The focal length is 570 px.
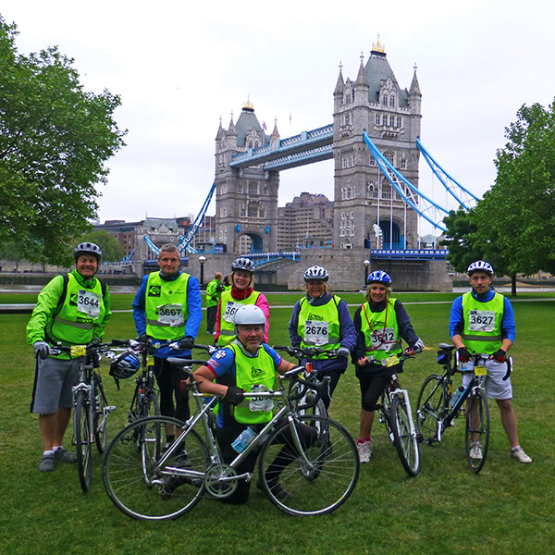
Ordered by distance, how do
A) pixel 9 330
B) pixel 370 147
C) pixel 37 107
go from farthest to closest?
pixel 370 147, pixel 37 107, pixel 9 330

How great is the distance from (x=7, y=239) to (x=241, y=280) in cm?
2075

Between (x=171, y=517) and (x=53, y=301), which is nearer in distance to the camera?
(x=171, y=517)

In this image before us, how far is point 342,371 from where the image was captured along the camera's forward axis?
629 cm

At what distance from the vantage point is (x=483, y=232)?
118ft

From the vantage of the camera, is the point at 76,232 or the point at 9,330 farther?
the point at 76,232

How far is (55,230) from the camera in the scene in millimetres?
25906

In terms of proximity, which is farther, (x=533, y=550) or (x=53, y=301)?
(x=53, y=301)

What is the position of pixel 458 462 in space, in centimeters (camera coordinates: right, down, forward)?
(198, 202, 627)

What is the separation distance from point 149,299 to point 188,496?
2.19 metres

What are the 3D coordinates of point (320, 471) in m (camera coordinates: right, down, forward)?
(0.38, 1.70, 5.03)

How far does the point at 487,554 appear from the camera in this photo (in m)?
4.29

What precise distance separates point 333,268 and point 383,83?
92.3ft

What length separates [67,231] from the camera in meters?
25.9

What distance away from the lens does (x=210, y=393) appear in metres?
4.74

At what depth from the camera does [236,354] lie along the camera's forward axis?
16.3ft

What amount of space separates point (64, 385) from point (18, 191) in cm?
2008

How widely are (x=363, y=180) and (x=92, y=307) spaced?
68.2 meters

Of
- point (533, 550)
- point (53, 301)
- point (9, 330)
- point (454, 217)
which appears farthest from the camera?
point (454, 217)

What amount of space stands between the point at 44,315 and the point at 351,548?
3560mm

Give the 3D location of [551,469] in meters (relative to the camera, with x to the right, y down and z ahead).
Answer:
(2.87, 2.01, 6.00)

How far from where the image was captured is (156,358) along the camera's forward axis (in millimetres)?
6105

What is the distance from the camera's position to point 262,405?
4898 millimetres
